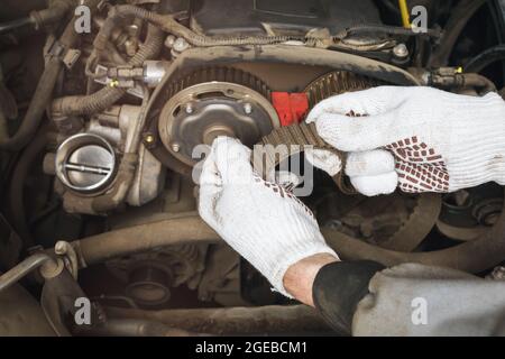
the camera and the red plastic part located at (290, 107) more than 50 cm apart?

yes

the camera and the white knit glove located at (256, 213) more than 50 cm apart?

yes

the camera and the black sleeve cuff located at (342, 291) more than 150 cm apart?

no

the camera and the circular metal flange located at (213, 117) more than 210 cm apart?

no

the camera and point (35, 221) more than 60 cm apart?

yes

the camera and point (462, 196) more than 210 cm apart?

no

